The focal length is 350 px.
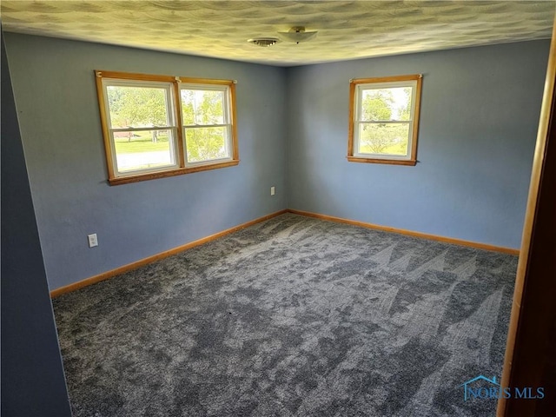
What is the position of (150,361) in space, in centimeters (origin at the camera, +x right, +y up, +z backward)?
(-86, -103, -235)

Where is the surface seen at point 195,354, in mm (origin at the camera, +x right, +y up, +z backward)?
(-576, -1010, -2424)

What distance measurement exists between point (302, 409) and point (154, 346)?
1.18 meters

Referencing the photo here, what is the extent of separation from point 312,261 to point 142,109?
2.47 m

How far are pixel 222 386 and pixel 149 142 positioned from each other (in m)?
2.71

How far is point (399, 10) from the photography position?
7.26ft

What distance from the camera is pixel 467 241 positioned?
428cm

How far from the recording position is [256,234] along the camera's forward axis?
484cm

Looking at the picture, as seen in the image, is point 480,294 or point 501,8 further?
point 480,294

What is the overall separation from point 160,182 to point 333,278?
7.14ft

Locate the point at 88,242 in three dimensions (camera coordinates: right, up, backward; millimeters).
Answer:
(-1854, -335, -3412)

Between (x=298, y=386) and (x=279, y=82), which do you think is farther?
(x=279, y=82)

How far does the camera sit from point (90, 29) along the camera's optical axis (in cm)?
264

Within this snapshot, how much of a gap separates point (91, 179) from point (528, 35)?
4303mm

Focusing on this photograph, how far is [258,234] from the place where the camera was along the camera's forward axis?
488 centimetres

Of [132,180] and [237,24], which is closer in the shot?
[237,24]

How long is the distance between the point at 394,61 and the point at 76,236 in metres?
4.10

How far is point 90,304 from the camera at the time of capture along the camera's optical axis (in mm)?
3092

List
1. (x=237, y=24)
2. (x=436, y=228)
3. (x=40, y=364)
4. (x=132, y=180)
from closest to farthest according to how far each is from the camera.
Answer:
(x=40, y=364), (x=237, y=24), (x=132, y=180), (x=436, y=228)

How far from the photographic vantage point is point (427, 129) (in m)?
4.30

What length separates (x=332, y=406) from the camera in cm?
197

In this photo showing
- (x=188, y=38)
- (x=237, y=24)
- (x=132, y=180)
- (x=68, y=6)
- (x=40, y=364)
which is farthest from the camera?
(x=132, y=180)

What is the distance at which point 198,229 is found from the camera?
4.47 metres
